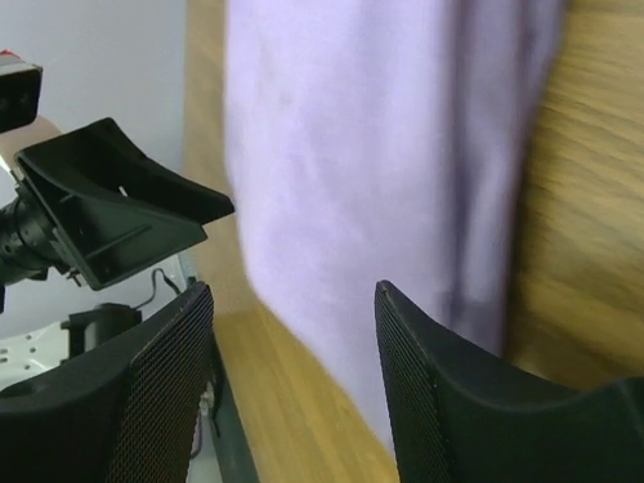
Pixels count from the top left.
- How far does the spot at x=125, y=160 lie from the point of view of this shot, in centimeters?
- 34.9 centimeters
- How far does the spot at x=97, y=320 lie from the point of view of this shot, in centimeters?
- 56.4 centimeters
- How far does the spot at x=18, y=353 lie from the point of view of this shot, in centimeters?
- 53.1 centimeters
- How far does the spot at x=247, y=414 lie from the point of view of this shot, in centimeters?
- 44.2 centimeters
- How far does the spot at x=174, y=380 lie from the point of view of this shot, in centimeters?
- 10.8 centimeters
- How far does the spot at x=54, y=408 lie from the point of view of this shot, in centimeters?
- 6.0 centimeters
